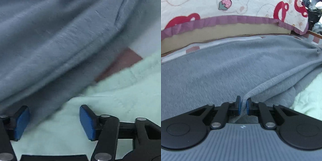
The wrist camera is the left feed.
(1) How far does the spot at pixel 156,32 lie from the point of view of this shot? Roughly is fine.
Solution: About 9 in.
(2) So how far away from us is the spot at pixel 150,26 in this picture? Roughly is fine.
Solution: About 9 in.
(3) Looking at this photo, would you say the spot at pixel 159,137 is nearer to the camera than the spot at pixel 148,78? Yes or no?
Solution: Yes.
